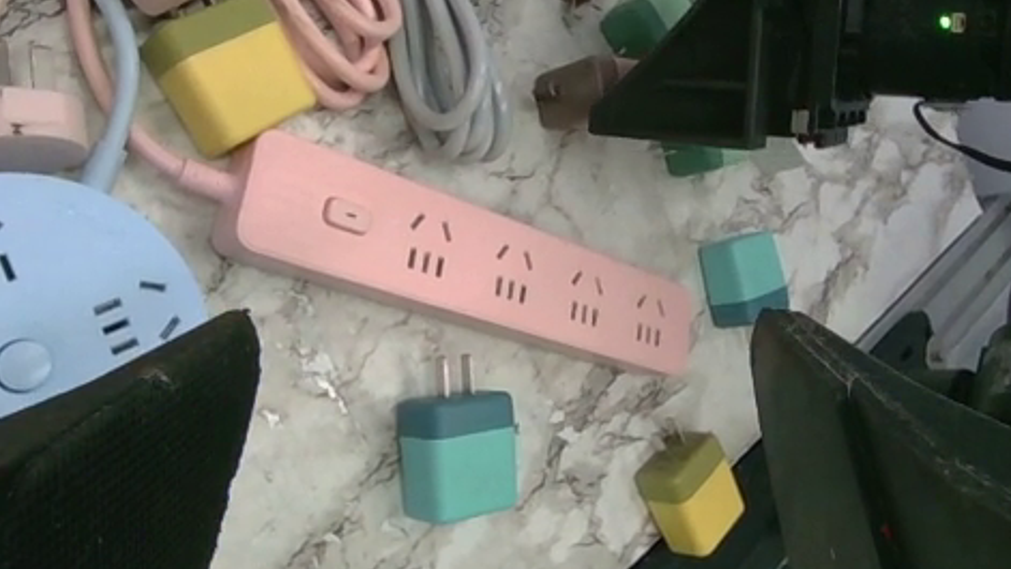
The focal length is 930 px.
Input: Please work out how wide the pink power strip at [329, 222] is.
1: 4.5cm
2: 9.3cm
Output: 1
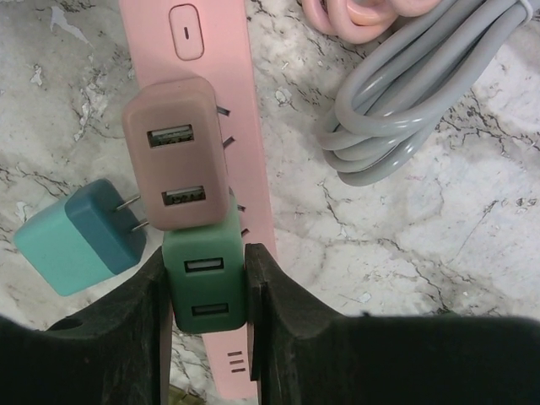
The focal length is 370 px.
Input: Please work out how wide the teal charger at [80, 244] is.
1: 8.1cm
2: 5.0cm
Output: 2
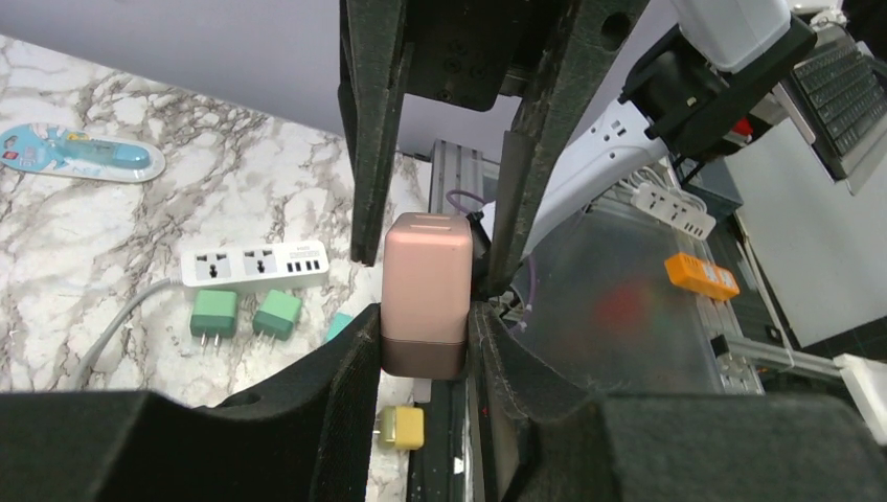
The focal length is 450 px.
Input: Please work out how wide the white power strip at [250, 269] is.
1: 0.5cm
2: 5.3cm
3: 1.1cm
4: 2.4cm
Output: 2
